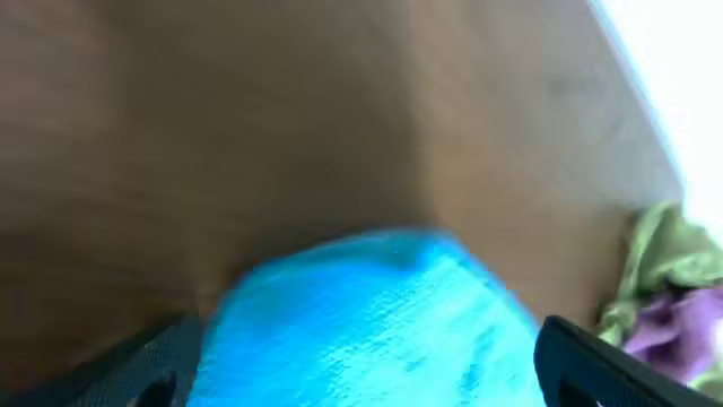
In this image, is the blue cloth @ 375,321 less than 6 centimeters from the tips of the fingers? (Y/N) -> Y
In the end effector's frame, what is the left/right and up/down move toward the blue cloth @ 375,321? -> The in-plane displacement from the gripper axis to the blue cloth @ 375,321 amounts to 0.5 centimeters right and 3.0 centimeters down.
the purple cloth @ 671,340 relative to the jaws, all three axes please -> 30.5 centimeters right, 20.9 centimeters down and 19.4 centimeters forward to get there.
